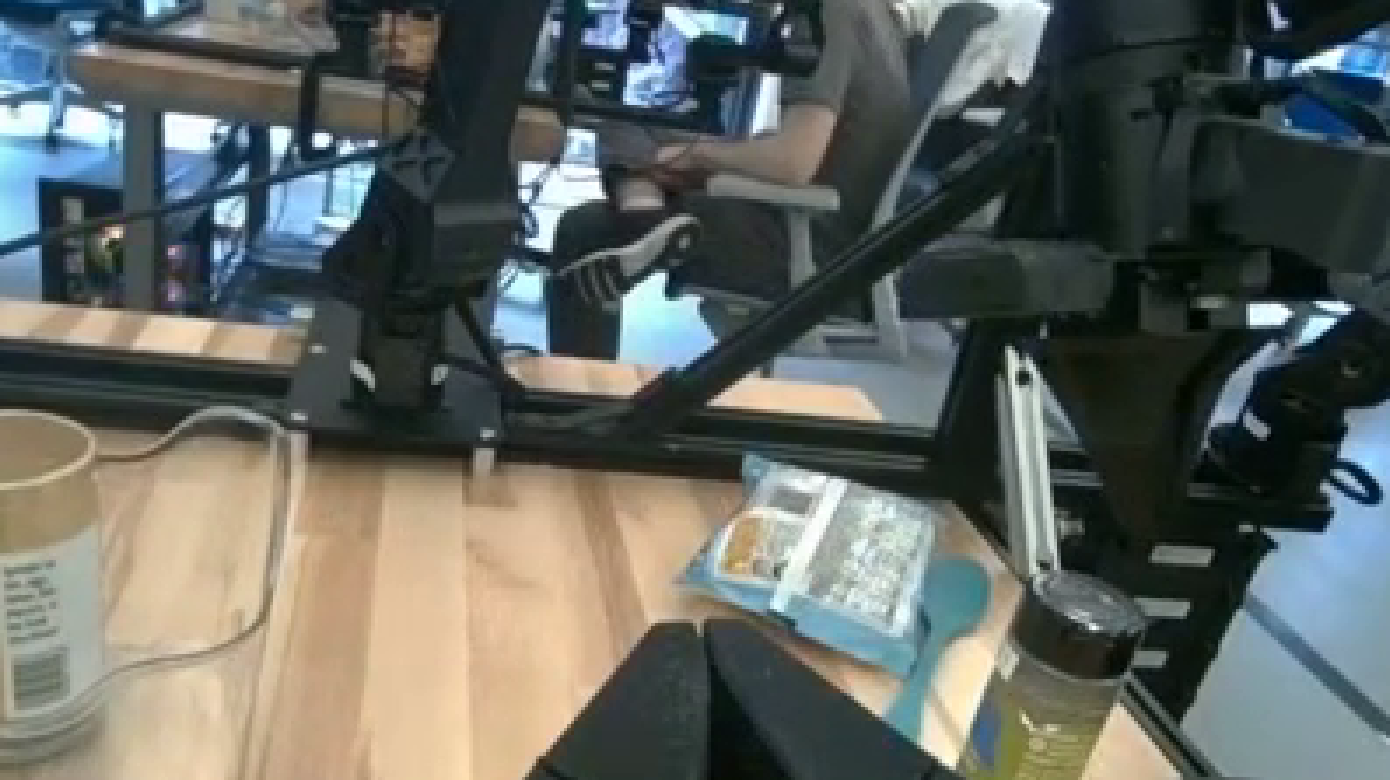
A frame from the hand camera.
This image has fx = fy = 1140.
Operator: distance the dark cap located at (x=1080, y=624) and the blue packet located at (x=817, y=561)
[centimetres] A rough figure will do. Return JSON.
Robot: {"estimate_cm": 16}
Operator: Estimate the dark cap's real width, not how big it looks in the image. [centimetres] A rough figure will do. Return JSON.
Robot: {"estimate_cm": 4}
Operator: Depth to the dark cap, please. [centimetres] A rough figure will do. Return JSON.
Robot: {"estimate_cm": 41}
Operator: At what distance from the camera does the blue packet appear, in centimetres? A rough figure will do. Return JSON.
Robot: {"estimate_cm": 56}
